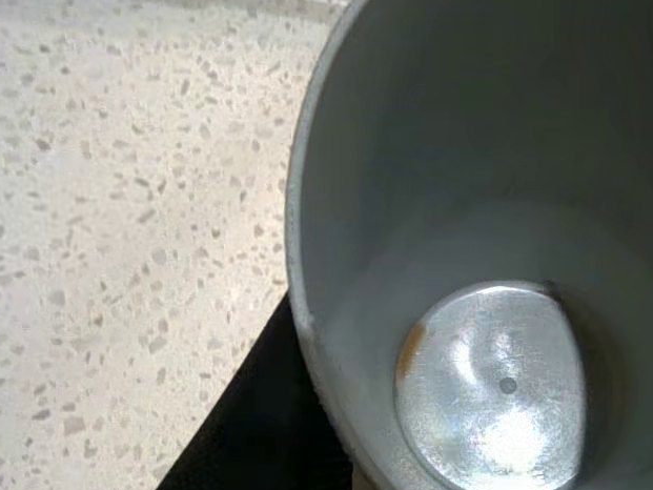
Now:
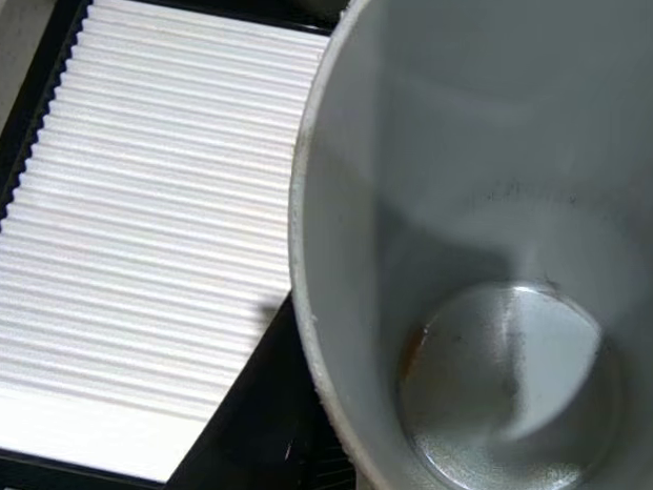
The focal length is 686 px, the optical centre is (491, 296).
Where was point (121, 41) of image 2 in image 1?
out of view
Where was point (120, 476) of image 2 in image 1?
out of view
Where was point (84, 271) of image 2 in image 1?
out of view
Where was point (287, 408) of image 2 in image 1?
on the gripper
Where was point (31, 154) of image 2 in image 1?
out of view
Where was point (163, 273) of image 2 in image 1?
out of view
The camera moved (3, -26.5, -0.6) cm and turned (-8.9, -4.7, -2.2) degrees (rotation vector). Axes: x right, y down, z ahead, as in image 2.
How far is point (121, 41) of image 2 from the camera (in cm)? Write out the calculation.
In image 1: out of view, so can't triangulate
Depth by eye ~ 21.5 cm
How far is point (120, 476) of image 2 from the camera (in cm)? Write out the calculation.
In image 1: out of view, so can't triangulate
Depth by eye ~ 18.2 cm
